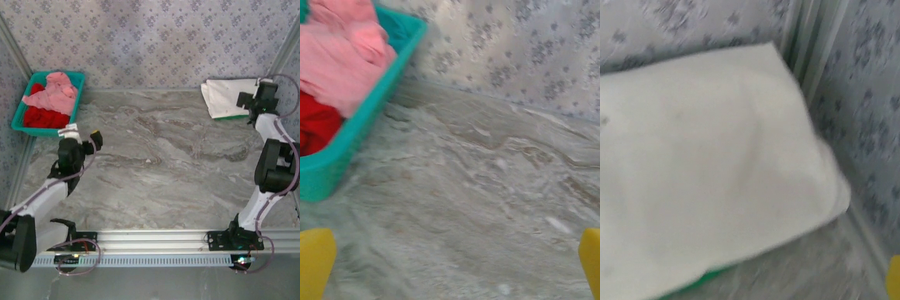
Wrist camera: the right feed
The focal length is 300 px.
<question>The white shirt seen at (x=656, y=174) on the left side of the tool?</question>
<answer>yes</answer>
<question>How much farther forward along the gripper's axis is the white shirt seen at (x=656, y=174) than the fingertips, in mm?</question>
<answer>around 140 millimetres</answer>
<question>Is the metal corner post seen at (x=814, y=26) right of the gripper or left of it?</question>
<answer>right</answer>
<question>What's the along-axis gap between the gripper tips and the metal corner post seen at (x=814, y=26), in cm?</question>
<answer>around 27.6 centimetres</answer>
